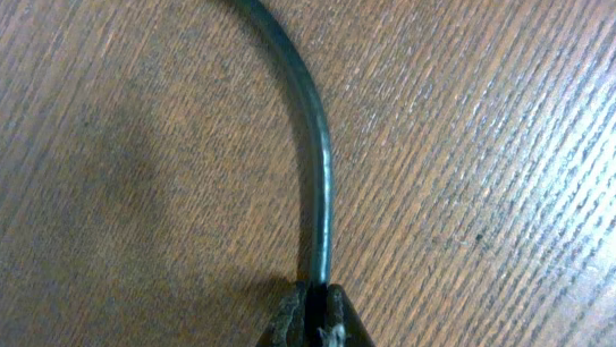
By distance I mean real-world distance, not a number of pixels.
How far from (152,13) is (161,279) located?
0.081 metres

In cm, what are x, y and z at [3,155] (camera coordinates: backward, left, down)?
(-11.9, 9.7, -0.6)

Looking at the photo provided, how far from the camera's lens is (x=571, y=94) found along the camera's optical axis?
3.69 inches

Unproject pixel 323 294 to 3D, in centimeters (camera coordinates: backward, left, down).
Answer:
(-9.9, -0.4, 3.2)

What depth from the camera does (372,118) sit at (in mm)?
102

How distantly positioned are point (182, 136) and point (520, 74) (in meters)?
0.096

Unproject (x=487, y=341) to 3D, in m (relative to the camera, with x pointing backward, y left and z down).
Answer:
(-0.095, -0.048, 0.045)

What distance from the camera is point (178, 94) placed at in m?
0.111

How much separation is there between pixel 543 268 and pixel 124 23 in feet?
0.458

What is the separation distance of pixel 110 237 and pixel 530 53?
13.1cm

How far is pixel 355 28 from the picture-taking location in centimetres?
10.3

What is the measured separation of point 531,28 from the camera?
0.315ft

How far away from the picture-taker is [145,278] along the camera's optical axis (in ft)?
0.363

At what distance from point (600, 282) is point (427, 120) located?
0.061 m

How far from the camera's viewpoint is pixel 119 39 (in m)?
0.115

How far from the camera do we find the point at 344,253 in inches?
4.01

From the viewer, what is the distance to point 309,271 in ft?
0.336

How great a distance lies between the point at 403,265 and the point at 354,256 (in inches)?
0.53
